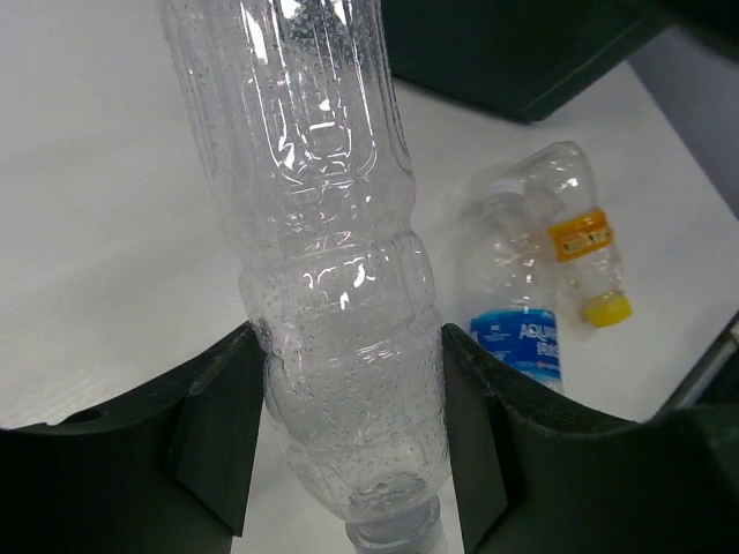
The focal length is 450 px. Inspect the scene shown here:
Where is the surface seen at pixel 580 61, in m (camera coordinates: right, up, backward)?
(0.158, 0.169, -0.340)

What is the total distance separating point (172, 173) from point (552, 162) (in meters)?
0.272

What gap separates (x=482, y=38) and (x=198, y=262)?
25.3cm

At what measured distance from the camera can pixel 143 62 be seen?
0.979ft

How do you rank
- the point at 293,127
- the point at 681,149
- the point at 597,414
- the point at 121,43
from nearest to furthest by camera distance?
the point at 597,414
the point at 293,127
the point at 121,43
the point at 681,149

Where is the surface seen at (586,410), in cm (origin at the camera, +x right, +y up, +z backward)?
(3.7, -2.2, -7.8)

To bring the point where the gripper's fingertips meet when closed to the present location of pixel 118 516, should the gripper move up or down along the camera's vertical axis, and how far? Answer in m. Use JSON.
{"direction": "down", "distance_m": 0.017}

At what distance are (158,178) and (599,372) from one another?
35.9 cm

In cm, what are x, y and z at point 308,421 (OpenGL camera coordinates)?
(-1.8, -3.8, -12.4)

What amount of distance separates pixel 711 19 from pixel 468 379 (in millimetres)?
147

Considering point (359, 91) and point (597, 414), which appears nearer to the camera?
point (597, 414)

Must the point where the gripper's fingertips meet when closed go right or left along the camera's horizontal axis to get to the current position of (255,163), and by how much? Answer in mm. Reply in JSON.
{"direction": "left", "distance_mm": 24}

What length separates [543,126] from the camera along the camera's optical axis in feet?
1.428

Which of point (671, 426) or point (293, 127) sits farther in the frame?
point (293, 127)

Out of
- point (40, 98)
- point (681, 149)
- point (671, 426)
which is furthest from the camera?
point (681, 149)

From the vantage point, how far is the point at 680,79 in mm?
540

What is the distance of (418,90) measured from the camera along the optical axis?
38.6 cm

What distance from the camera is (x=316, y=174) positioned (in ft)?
0.388

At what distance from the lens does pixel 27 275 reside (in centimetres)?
23.5

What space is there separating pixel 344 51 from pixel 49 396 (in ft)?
0.726

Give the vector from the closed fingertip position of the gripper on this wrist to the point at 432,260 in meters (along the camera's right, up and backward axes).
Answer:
(0.050, 0.034, -0.188)

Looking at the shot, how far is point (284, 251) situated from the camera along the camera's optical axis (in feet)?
0.394

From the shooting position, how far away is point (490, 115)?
0.410 metres

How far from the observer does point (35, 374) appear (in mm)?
223

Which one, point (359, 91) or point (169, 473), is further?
point (359, 91)

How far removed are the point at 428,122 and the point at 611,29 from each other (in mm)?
143

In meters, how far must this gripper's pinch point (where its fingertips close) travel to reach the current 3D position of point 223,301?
0.147
